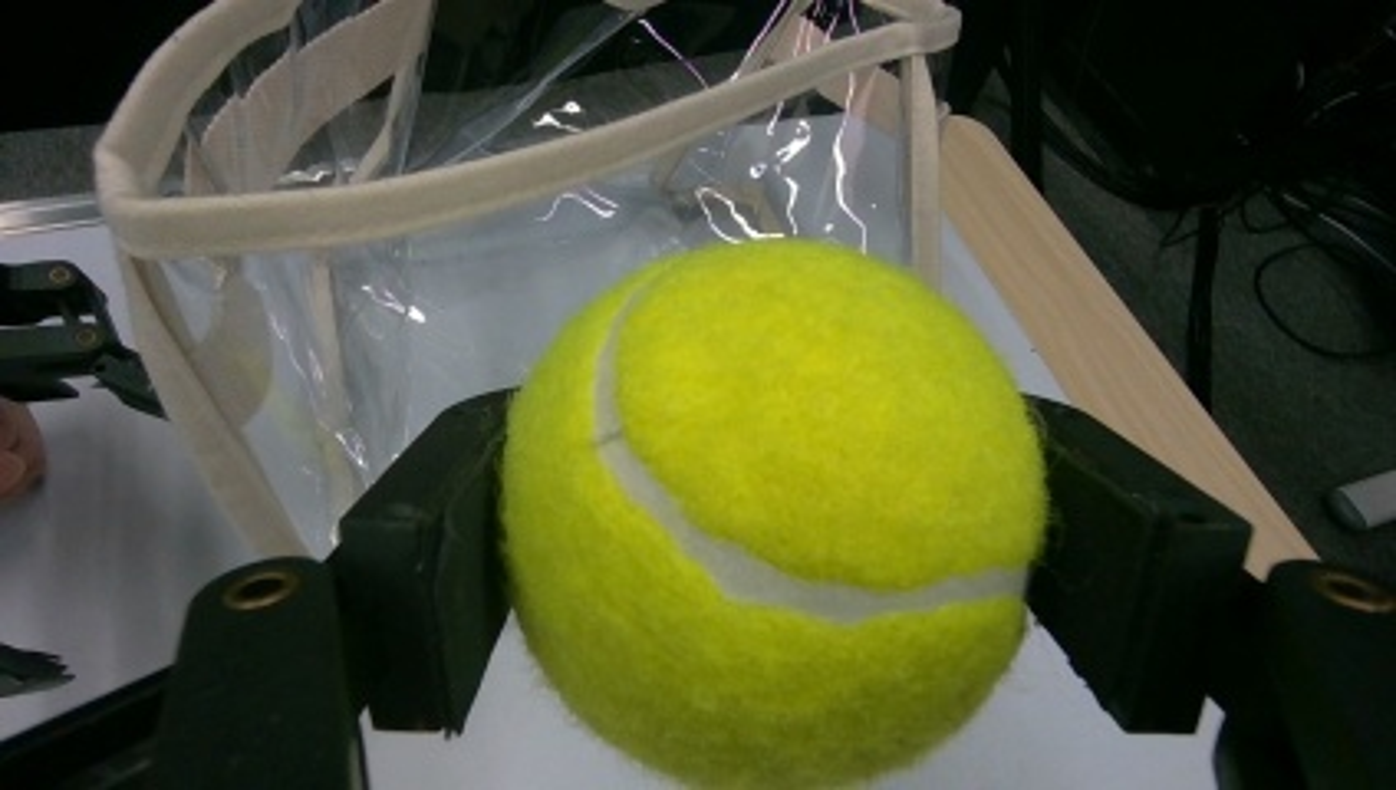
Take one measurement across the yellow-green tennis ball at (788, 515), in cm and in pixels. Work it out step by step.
Physical span ≈ 5.8 cm
Endpoints: (505, 515), (1042, 515)
Span in the image = 1042 - 505 = 537 px
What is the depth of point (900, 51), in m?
0.229
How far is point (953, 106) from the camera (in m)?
1.459
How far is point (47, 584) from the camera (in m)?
0.278
